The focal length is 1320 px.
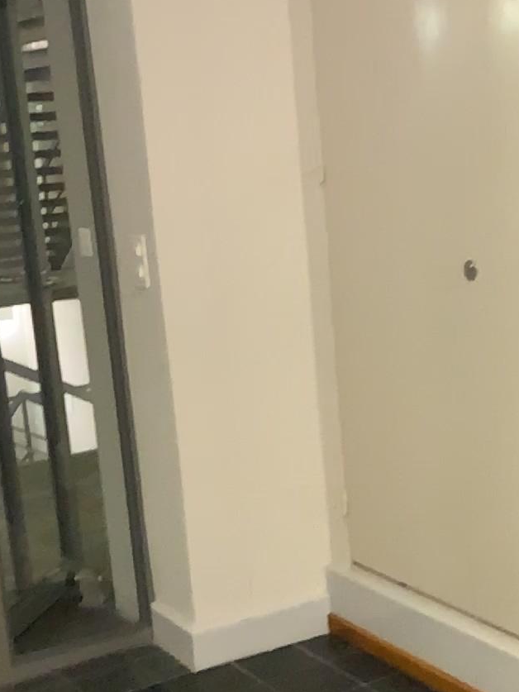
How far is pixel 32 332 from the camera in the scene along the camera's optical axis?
14.2 ft

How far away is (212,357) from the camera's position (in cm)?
366

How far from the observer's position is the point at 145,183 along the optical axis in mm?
3517

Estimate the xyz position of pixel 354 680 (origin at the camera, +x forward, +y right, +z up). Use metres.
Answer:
(3.56, 0.26, -0.91)

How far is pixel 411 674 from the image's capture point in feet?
11.6

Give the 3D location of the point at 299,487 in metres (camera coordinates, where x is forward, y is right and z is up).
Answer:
(3.82, 0.12, -0.41)

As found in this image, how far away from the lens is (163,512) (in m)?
3.79

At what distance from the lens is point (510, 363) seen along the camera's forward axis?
301cm

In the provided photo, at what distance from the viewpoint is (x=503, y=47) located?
2879 mm

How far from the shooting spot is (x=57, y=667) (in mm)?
3799

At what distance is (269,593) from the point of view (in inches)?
151

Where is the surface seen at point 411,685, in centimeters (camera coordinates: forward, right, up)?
(348, 41, -91)
